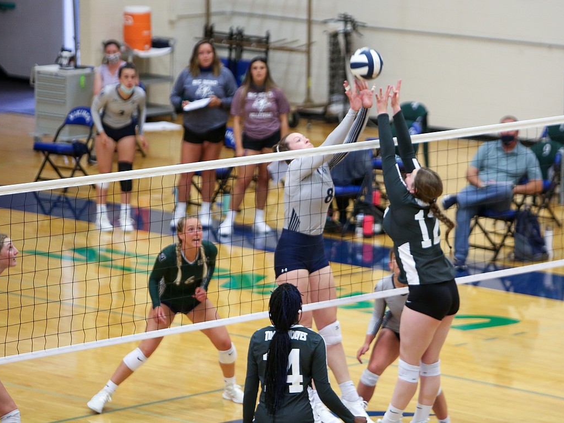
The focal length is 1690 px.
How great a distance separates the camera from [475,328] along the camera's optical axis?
14718mm

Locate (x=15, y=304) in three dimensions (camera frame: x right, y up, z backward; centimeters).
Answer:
(-240, -84, -1524)

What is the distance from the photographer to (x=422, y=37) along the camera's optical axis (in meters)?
29.2

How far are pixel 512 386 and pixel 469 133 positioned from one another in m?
2.11

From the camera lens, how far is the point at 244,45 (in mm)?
31094

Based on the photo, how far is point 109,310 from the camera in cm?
1468

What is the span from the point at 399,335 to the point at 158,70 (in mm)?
21311

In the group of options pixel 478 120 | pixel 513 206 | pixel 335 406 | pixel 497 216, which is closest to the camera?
pixel 335 406

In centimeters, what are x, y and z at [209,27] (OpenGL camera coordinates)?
(-135, 346, -3175)

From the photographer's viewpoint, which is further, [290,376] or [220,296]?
[220,296]

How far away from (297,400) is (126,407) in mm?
3699

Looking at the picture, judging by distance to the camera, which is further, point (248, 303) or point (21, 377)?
point (248, 303)

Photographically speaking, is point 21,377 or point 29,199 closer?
point 21,377

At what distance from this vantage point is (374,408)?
11906 mm

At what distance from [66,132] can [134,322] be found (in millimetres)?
12317

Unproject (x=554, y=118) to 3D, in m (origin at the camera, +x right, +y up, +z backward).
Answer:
(1.93, 0.66, -11.94)

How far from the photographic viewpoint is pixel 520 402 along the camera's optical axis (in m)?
12.1

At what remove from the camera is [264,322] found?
1504 centimetres

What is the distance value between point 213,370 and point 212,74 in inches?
285

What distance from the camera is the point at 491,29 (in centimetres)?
2770

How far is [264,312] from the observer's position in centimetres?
1141

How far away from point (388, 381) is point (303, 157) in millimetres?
2712

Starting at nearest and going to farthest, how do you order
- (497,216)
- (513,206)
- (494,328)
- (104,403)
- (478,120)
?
(104,403), (494,328), (497,216), (513,206), (478,120)
